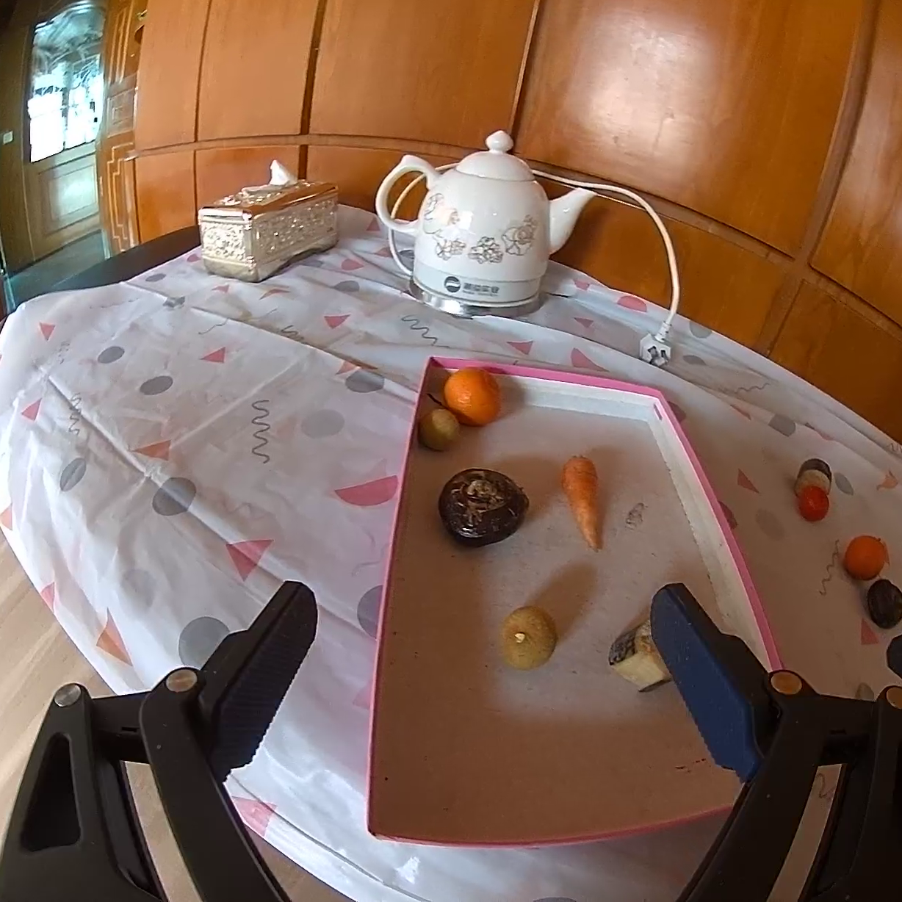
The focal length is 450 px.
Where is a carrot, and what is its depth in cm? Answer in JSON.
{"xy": [582, 502], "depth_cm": 25.7}
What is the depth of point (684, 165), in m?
0.402
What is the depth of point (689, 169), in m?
0.401
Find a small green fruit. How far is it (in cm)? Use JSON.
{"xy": [441, 430], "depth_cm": 27.7}
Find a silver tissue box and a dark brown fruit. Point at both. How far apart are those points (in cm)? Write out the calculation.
Silver tissue box: pixel (267, 231), depth ≈ 44.3 cm
Dark brown fruit: pixel (483, 504), depth ≈ 22.9 cm
Difference in the image plane ≈ 39.0 cm
Depth difference = 44.3 - 22.9 = 21.4 cm
Total distance = √(difference in the image plane² + depth difference²) = √(39.0² + 21.4²) = 44.5 cm
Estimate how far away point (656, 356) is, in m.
0.436
